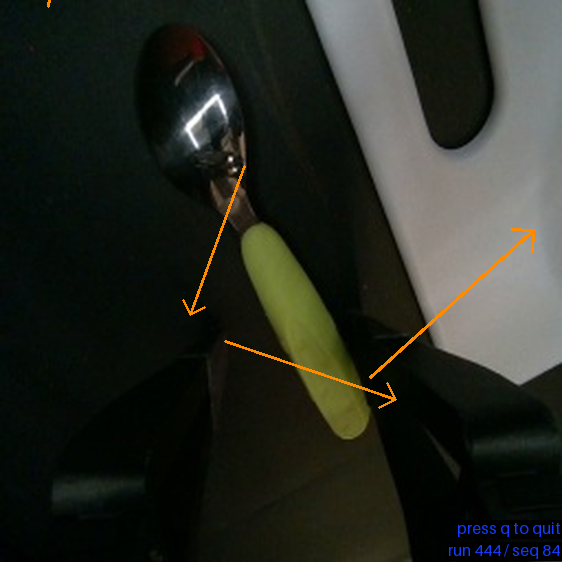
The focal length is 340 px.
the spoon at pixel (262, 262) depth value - 12 centimeters
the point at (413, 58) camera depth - 10 centimeters
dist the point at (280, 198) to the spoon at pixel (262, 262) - 2 centimeters
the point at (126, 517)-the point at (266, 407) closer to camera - the point at (126, 517)
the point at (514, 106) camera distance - 11 centimeters
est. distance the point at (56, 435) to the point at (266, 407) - 10 centimeters
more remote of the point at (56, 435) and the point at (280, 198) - the point at (56, 435)
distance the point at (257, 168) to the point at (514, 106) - 8 centimeters
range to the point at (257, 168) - 11 centimeters
